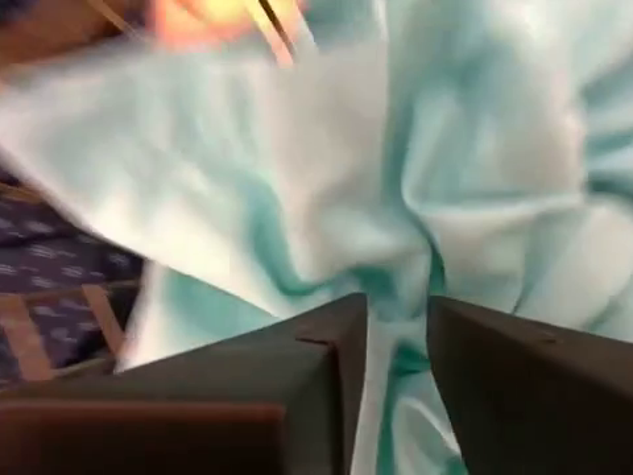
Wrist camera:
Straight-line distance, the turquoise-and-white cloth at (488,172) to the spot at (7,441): 102 millimetres.
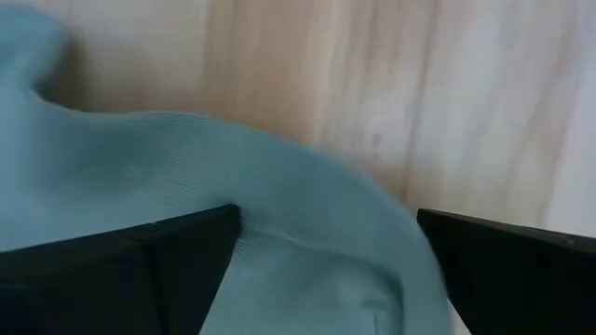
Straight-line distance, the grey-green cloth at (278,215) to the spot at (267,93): 41 millimetres.
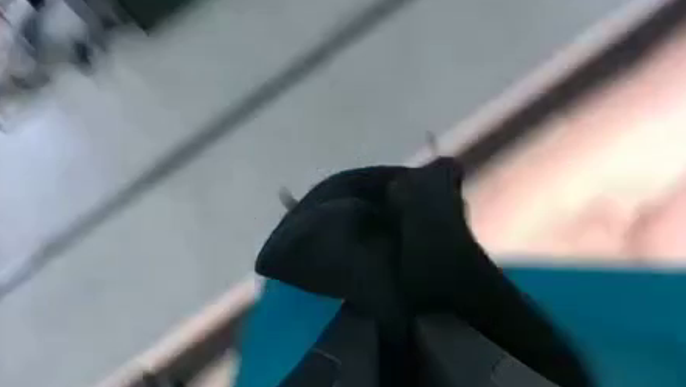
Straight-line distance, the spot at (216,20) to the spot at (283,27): 436 millimetres.
